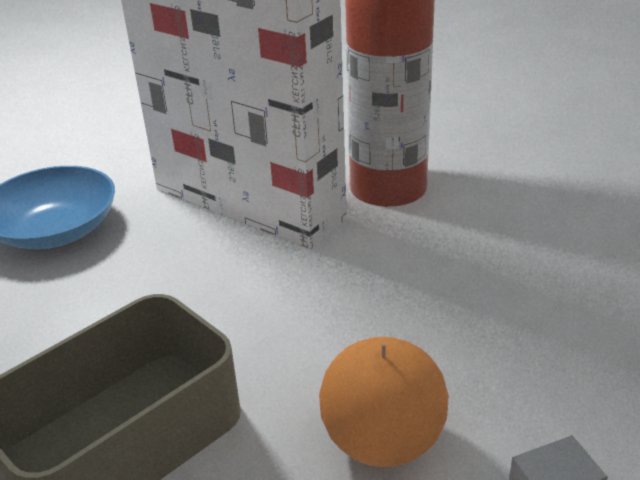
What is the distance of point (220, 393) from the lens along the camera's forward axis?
1.696ft

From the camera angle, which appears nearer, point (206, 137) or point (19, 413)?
point (19, 413)

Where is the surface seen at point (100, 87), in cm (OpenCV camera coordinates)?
(-27.7, -19.2, 100.8)

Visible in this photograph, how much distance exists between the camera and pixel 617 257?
677mm

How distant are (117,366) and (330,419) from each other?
175 mm

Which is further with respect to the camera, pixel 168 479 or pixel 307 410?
pixel 307 410

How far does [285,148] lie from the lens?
0.66 m

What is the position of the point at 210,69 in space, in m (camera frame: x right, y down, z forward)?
(-0.091, -0.142, 0.665)

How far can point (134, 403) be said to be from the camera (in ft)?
1.84

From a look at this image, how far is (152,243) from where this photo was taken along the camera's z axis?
72.4cm

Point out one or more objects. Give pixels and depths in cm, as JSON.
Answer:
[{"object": "bowl", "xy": [53, 205], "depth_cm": 77.4}]

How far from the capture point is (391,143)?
2.352 feet

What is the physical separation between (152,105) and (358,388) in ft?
1.25

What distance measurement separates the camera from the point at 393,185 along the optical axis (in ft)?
2.44

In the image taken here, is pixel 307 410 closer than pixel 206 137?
Yes

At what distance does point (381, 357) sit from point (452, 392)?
0.10m

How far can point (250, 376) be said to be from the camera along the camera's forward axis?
0.58 m

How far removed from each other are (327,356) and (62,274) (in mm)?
255
